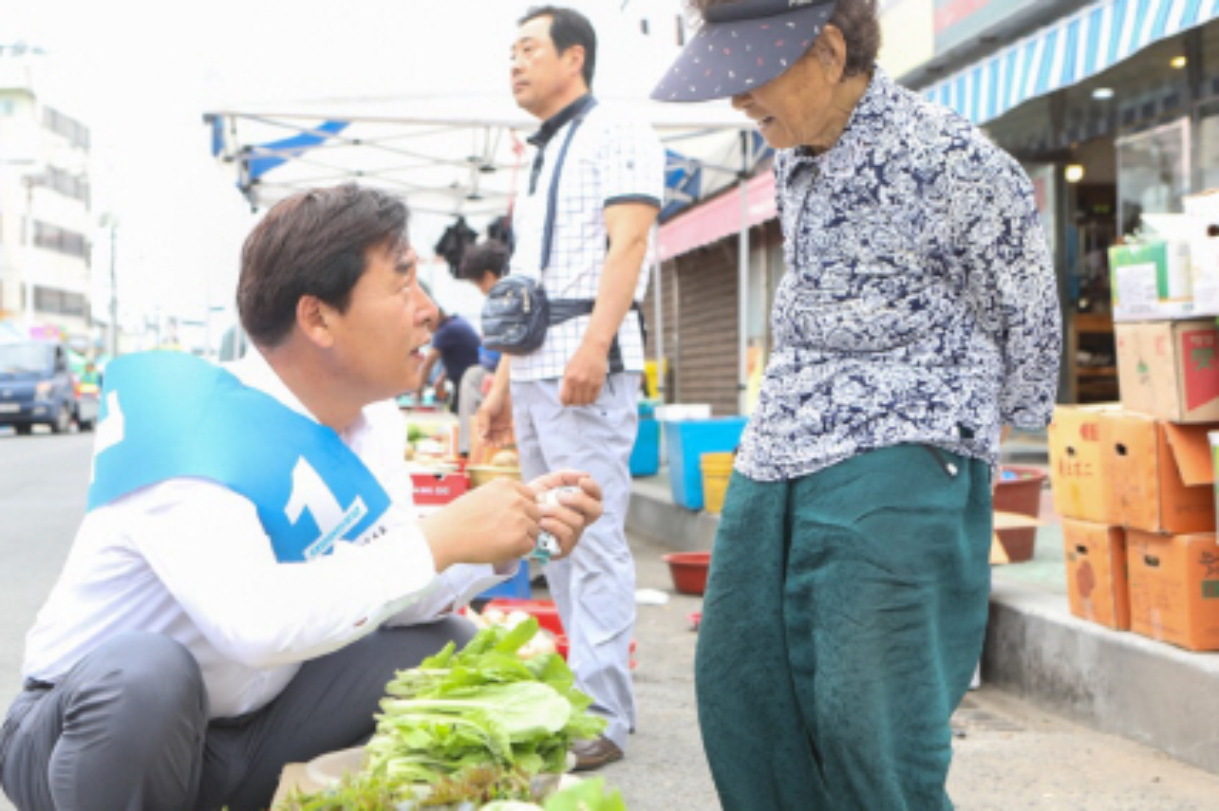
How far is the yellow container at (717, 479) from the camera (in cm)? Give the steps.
Edges: (720, 451), (709, 513)
Physical size ≈ 37.0 cm
Size in pixels = sqrt((720 - 709)^2 + (513 - 451)^2) = 63 px
Focal length ≈ 1390 px
Depth = focal length * physical size / size in pixels = 1390 * 37.0 / 63 = 816.3 cm
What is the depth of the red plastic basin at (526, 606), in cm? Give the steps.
Edges: (484, 606), (563, 626)
Physical size ≈ 28.8 cm
Size in pixels = sqrt((563 - 484)^2 + (626 - 606)^2) = 81 px
Depth = focal length * physical size / size in pixels = 1390 * 28.8 / 81 = 494.2 cm
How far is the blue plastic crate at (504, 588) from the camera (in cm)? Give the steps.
Edges: (478, 597), (531, 597)
Physical size ≈ 25.0 cm
Size in pixels = 531 - 478 = 53 px
Depth = focal length * physical size / size in pixels = 1390 * 25.0 / 53 = 655.7 cm
